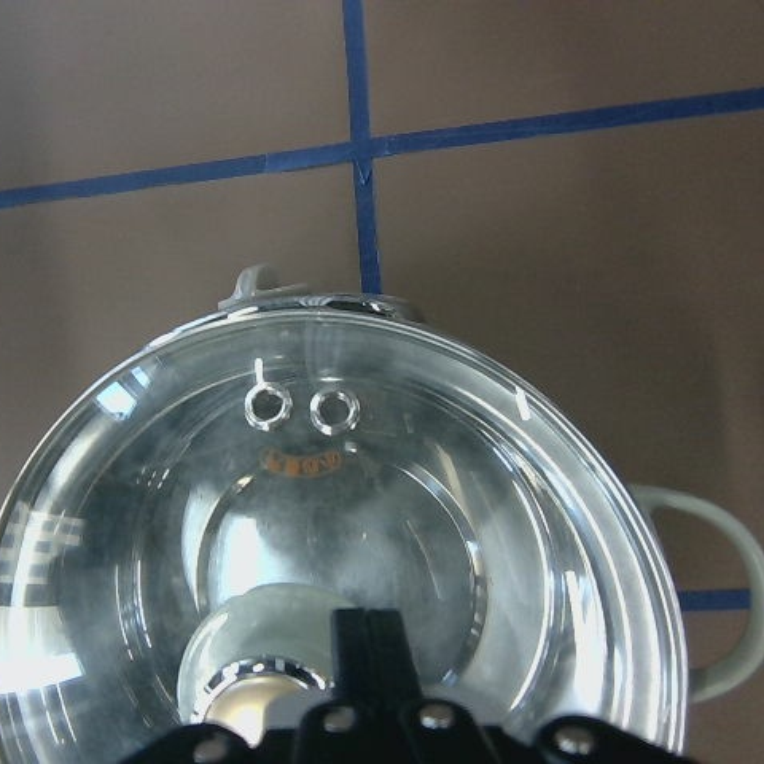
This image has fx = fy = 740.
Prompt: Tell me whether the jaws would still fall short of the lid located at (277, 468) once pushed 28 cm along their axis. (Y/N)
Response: N

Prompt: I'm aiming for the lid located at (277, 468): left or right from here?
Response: left

